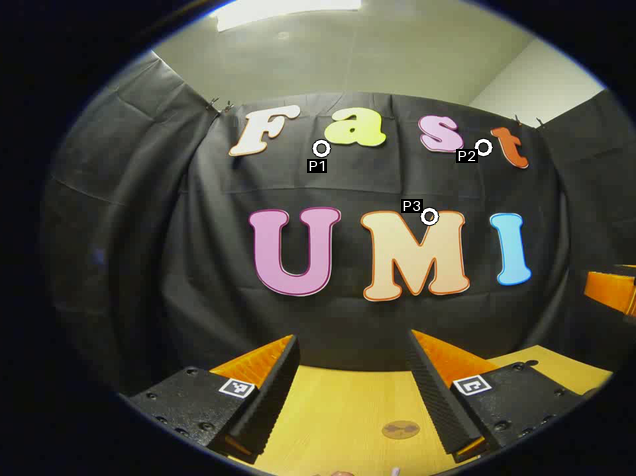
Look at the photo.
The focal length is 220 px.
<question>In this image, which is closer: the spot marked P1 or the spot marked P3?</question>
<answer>The spot marked P3.</answer>
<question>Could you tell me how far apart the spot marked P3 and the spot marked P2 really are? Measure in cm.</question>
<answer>~47.7 centimeters.</answer>
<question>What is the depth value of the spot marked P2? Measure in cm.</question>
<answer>~60.8 centimeters.</answer>
